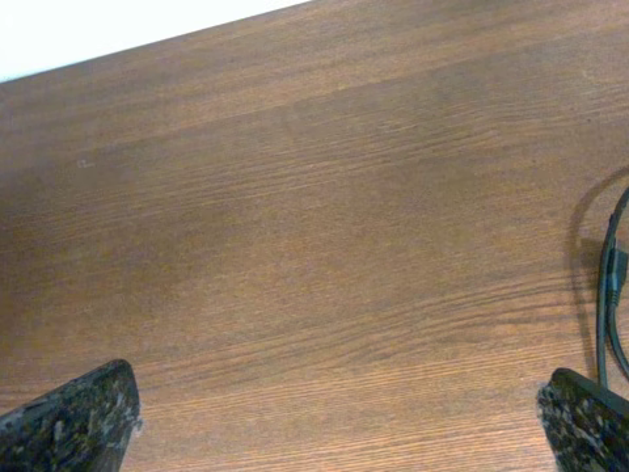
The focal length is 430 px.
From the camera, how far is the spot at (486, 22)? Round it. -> About 0.44 meters
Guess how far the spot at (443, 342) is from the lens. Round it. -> About 0.32 meters
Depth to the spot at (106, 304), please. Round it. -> About 0.41 meters
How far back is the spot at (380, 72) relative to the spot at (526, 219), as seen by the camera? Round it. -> About 0.10 meters
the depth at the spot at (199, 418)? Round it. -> About 0.35 meters
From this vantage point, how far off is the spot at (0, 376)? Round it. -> About 0.41 meters
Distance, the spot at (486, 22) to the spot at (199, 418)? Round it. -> About 0.47 meters
